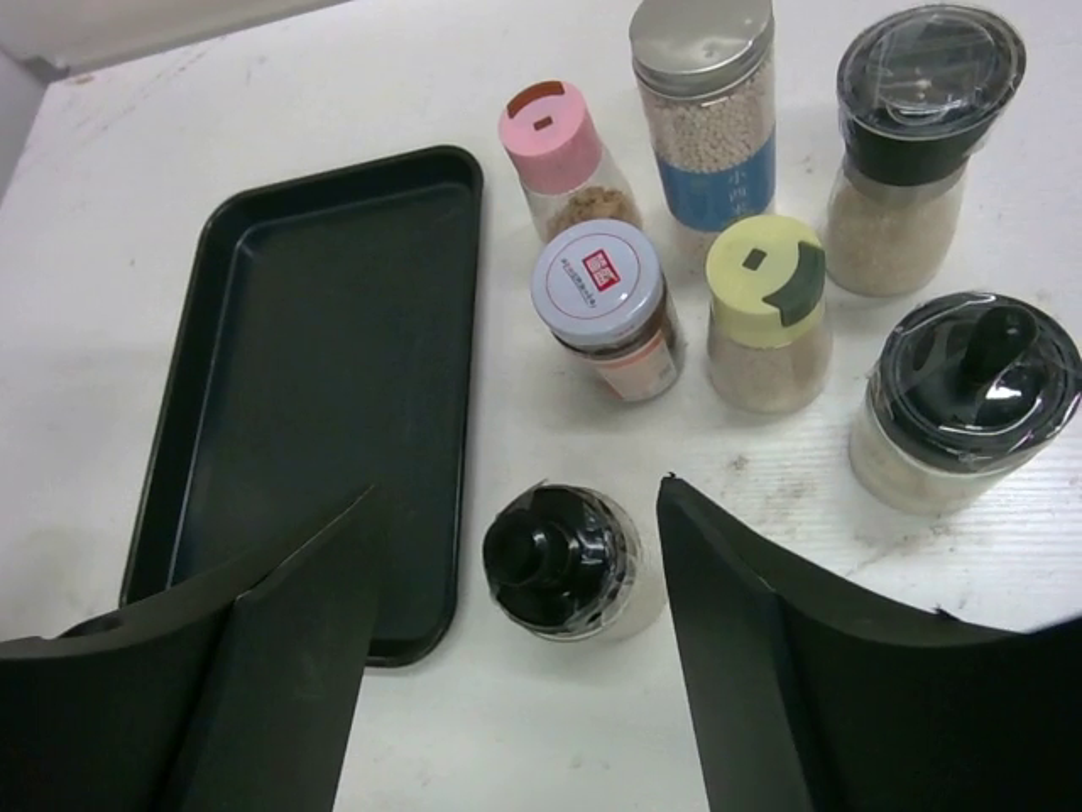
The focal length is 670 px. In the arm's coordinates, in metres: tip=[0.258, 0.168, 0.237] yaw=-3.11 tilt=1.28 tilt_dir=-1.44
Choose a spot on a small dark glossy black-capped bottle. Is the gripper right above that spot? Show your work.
Small dark glossy black-capped bottle: at (568, 567)
Going straight down, the gripper lands at: (637, 574)
Gap right in the picture ≈ -0.020 m
Gap up in the picture ≈ 0.001 m
Picture right, in the arm's axes = (cos(yaw), sin(yaw)) = (cos(-3.11), sin(-3.11)) = (-1.000, -0.032)
Picture up, in the arm's axes = (-sin(yaw), cos(yaw)) = (0.032, -1.000)
Move = gap right × picture right + gap up × picture up = -0.020 × (-1.000, -0.032) + 0.001 × (0.032, -1.000) = (0.020, 0.000) m
New position = tip + move = (0.258, 0.168) + (0.020, 0.000) = (0.278, 0.168) m
Length of the move = √(0.020² + 0.000²) = 0.02000 m
Lined up (within 0.02 m)? 0.02000 ≥ 0.02, so no
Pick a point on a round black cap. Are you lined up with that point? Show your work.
Round black cap: at (978, 371)
Going straight down, the gripper lands at: (637, 574)
Gap right in the picture ≈ 0.123 m
Gap up in the picture ≈ 0.055 m
Picture right, in the arm's axes = (cos(yaw), sin(yaw)) = (cos(-3.11), sin(-3.11)) = (-1.000, -0.032)
Picture up, in the arm's axes = (-sin(yaw), cos(yaw)) = (0.032, -1.000)
Move = gap right × picture right + gap up × picture up = 0.123 × (-1.000, -0.032) + 0.055 × (0.032, -1.000) = (-0.121, -0.059) m
New position = tip + move = (0.258, 0.168) + (-0.121, -0.059) = (0.137, 0.109) m
Length of the move = √((-0.121)² + (-0.059)²) = 0.135 m
Lined up (within 0.02 m)? 0.135 ≥ 0.02, so no
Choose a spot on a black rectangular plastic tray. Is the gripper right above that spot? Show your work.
Black rectangular plastic tray: at (316, 388)
Going straight down, the gripper lands at: (637, 574)
Gap right in the picture ≈ -0.234 m
Gap up in the picture ≈ 0.154 m
Picture right, in the arm's axes = (cos(yaw), sin(yaw)) = (cos(-3.11), sin(-3.11)) = (-1.000, -0.032)
Picture up, in the arm's axes = (-sin(yaw), cos(yaw)) = (0.032, -1.000)
Move = gap right × picture right + gap up × picture up = -0.234 × (-1.000, -0.032) + 0.154 × (0.032, -1.000) = (0.239, -0.147) m
New position = tip + move = (0.258, 0.168) + (0.239, -0.147) = (0.497, 0.021) m
Length of the move = √(0.239² + (-0.147)²) = 0.281 m
Lined up (within 0.02 m)? 0.281 ≥ 0.02, so no
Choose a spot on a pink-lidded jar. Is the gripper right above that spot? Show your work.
Pink-lidded jar: at (572, 181)
Going straight down, the gripper lands at: (637, 574)
Gap right in the picture ≈ -0.023 m
Gap up in the picture ≈ 0.203 m
Picture right, in the arm's axes = (cos(yaw), sin(yaw)) = (cos(-3.11), sin(-3.11)) = (-1.000, -0.032)
Picture up, in the arm's axes = (-sin(yaw), cos(yaw)) = (0.032, -1.000)
Move = gap right × picture right + gap up × picture up = -0.023 × (-1.000, -0.032) + 0.203 × (0.032, -1.000) = (0.029, -0.202) m
New position = tip + move = (0.258, 0.168) + (0.029, -0.202) = (0.287, -0.034) m
Length of the move = √(0.029² + (-0.202)²) = 0.204 m
Lined up (within 0.02 m)? 0.204 ≥ 0.02, so no
